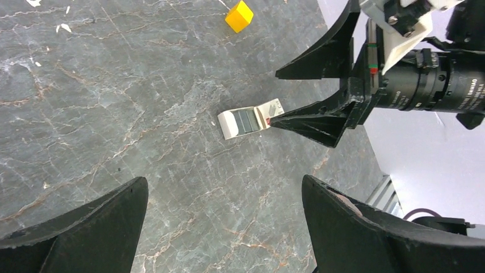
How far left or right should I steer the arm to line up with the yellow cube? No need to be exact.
2 cm right
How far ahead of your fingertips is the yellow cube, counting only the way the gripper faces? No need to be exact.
~28 cm
